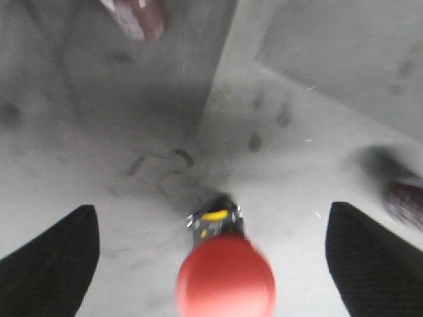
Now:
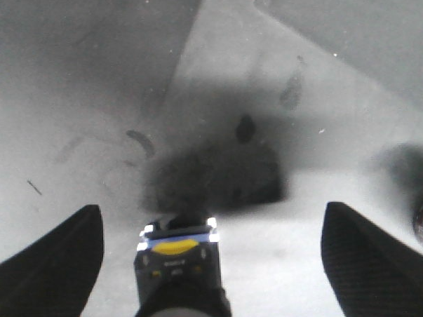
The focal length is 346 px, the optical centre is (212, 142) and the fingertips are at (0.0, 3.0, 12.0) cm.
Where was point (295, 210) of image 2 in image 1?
[297, 198]
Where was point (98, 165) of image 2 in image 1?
[156, 174]
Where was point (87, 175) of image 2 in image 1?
[149, 182]
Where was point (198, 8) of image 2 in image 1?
[216, 67]
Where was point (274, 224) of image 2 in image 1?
[283, 210]
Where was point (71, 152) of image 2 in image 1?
[138, 167]
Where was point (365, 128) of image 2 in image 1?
[339, 136]
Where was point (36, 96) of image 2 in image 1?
[114, 131]
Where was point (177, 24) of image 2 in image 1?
[203, 78]
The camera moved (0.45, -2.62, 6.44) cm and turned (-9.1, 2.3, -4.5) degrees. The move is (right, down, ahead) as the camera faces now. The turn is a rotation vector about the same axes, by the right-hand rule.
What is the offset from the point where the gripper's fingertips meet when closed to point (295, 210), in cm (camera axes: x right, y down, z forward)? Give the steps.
Match in image 1: (297, 198)
Lens distortion: small
Corrected for the turn = (297, 198) rotated by (9.1, -2.3, 4.5) degrees = (279, 148)
Shift in y = 148 - 210 = -62 px
Pixels from centre = 148 - 142 = 6 px
Depth = (focal length × move down - pixels from centre × move ahead) / shift = (346 × (-2.62) - 6 × 6.44) / (-62) = (-906.52 - 38.64) / (-62) = -945.16 / (-62) = 15.2 cm
Right of the camera = (x - centre x) × depth / focal length = (295 - 212) × 15.2 / 346 = 3.6 cm
Down from the camera = (y - centre y) × depth / focal length = (210 - 142) × 15.2 / 346 = 3.0 cm
From the fingertips = (right, down, depth) - fingertips = (3.6, 3.0, 15.2) - (0.0, 3.0, 12.0) = (3.6, 0.0, 3.2) cm
Is that point where the fingertips would close? no
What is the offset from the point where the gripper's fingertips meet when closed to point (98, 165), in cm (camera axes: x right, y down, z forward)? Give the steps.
Match in image 1: (156, 174)
Lens distortion: small
Corrected for the turn = (156, 174) rotated by (9.1, -2.3, 4.5) degrees = (142, 114)
Shift in y = 114 - 165 = -51 px
Pixels from centre = 114 - 142 = -28 px
Depth = (focal length × move down - pixels from centre × move ahead) / shift = (346 × (-2.62) - (-28) × 6.44) / (-51) = (-906.52 - (-180.32)) / (-51) = -726.2 / (-51) = 14.2 cm
Right of the camera = (x - centre x) × depth / focal length = (98 - 212) × 14.2 / 346 = -4.7 cm
Down from the camera = (y - centre y) × depth / focal length = (165 - 142) × 14.2 / 346 = 0.9 cm
From the fingertips = (right, down, depth) - fingertips = (-4.7, 0.9, 14.2) - (0.0, 3.0, 12.0) = (-4.7, -2.1, 2.2) cm
Is that point where the fingertips would close? no
